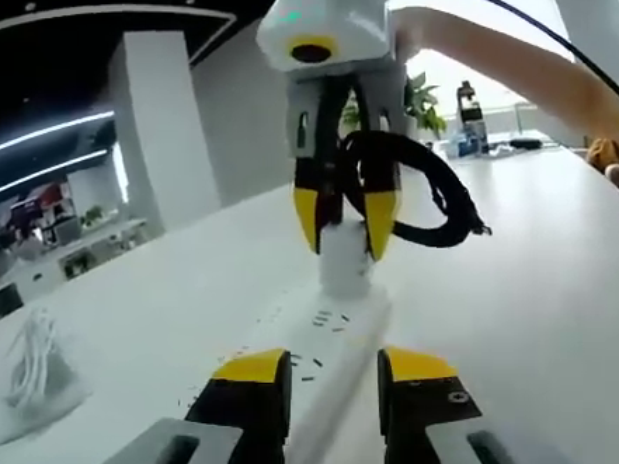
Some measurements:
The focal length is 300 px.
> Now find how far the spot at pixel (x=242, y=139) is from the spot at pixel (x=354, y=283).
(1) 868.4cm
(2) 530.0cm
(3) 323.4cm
3
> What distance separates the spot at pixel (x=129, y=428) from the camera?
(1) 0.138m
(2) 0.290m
1
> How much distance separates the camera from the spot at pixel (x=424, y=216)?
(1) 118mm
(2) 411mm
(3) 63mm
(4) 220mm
2
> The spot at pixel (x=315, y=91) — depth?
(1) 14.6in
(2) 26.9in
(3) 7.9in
3
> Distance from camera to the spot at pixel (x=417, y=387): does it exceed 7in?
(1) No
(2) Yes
1
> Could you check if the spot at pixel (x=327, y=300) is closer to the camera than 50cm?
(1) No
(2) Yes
2
